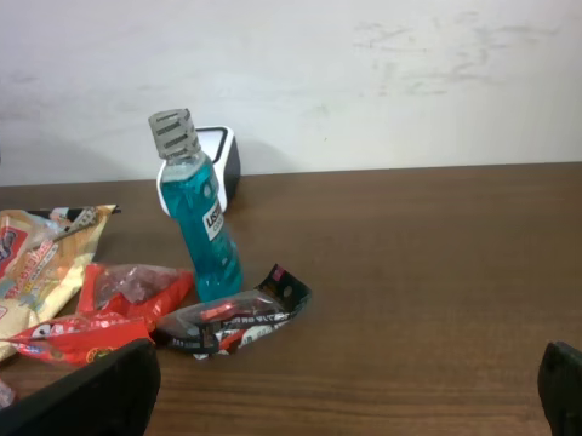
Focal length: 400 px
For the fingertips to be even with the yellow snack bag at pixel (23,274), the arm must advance 0.24m.
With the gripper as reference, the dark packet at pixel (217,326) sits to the left.
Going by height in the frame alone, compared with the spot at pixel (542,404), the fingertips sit higher.
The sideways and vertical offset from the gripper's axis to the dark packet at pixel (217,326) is 0.10m left and 0.14m down.
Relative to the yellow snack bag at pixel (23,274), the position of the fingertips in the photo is lower.
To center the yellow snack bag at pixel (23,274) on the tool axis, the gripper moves 0.31m left and 0.13m down.
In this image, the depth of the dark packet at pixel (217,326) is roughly 0.31m.
